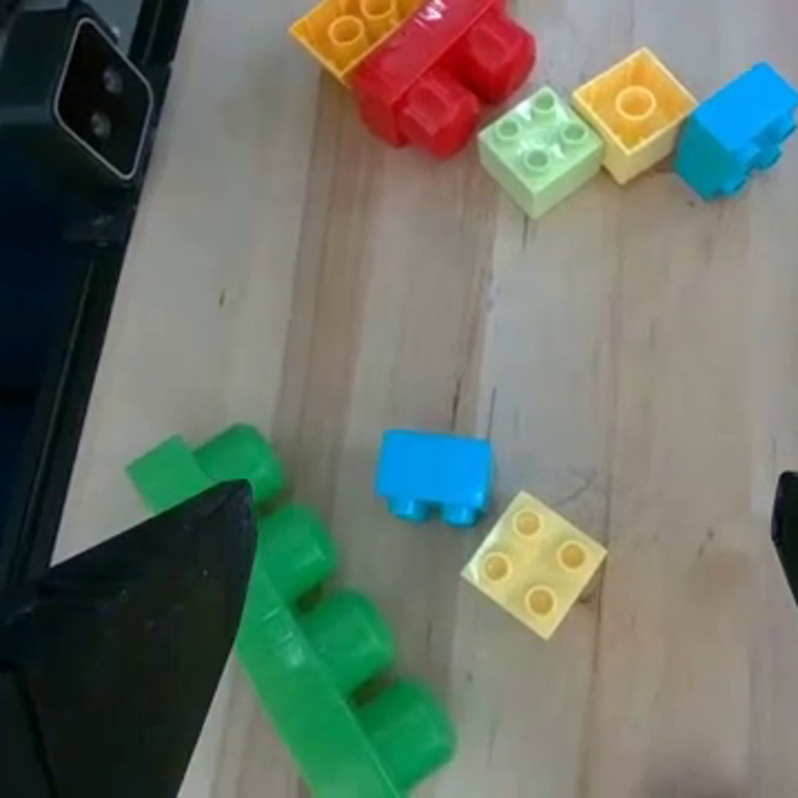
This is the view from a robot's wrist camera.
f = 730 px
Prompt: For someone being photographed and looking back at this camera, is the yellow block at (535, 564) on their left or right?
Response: left

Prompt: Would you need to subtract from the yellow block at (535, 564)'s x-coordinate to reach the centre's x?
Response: yes

